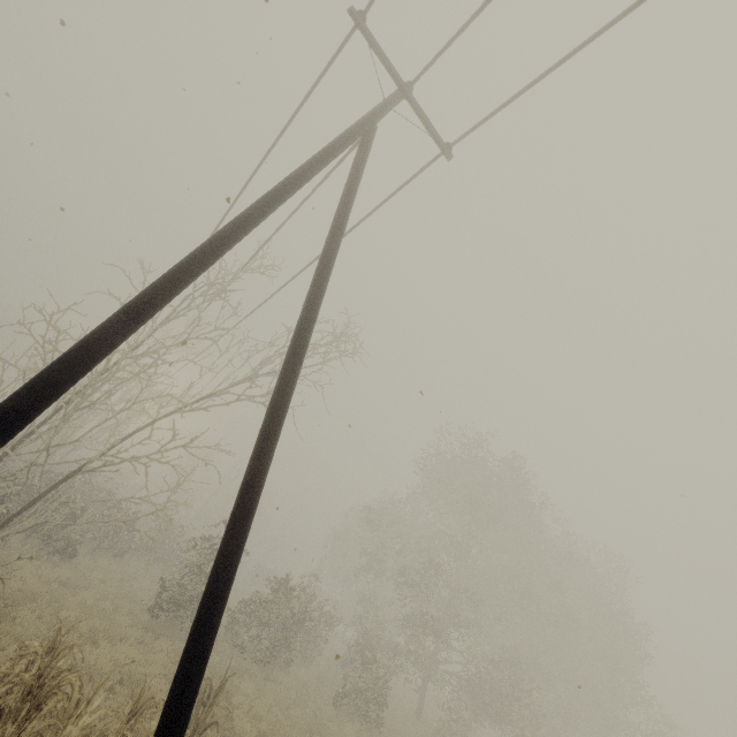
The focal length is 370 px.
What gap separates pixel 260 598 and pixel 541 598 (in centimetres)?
1721

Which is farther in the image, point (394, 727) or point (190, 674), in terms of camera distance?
point (394, 727)

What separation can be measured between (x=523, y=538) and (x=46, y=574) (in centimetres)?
2592

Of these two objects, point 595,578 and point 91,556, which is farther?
point 595,578

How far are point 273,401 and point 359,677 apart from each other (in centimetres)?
1822

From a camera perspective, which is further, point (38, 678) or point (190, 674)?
point (38, 678)

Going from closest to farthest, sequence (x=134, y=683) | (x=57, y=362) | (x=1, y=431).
(x=1, y=431) → (x=57, y=362) → (x=134, y=683)

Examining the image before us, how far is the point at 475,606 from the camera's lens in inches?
845

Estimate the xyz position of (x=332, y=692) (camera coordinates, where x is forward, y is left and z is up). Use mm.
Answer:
(17125, 1686, -15065)

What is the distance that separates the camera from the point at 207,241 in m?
4.23

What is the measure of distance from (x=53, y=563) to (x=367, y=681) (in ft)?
47.2

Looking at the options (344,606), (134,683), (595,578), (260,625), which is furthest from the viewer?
(344,606)

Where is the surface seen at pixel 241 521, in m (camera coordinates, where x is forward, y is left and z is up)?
(3.89, 1.34, -1.61)

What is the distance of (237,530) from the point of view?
12.6ft

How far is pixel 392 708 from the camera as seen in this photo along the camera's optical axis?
2128 centimetres

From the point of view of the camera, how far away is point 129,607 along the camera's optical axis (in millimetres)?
14062

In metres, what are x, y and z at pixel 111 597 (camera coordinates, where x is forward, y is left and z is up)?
(14.45, 10.09, -8.96)

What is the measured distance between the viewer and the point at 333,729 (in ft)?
42.8

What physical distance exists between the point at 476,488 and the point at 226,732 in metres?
19.7

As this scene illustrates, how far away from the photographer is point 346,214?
18.1 ft

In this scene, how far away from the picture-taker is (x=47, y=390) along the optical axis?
314 cm

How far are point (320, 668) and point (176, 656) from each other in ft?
44.0

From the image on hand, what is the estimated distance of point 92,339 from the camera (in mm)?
3396
